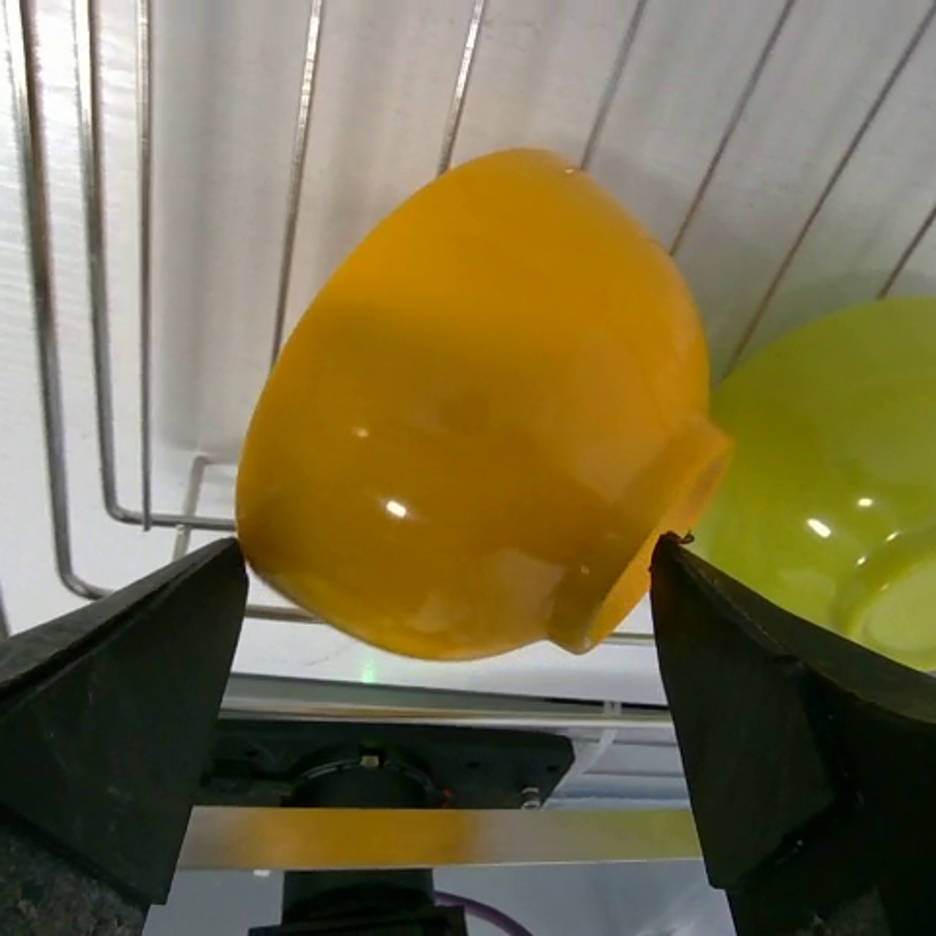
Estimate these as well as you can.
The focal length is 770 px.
From the end effector fingertips to the lime-green bowl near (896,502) it is 4 inches.
